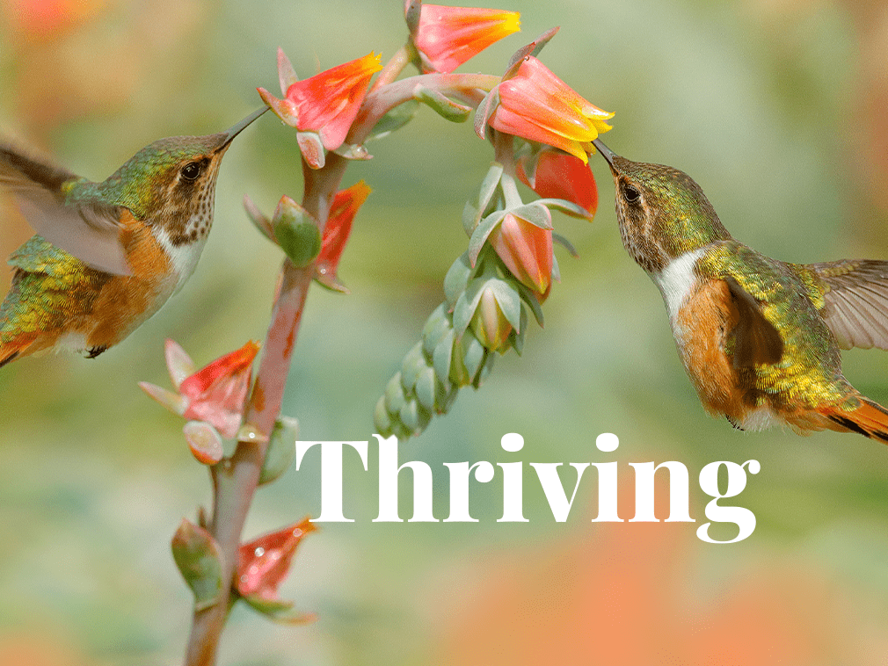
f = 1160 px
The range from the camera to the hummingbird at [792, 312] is 0.214 meters.
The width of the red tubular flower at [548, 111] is 0.010 meters.
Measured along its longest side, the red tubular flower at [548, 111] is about 0.016 meters.
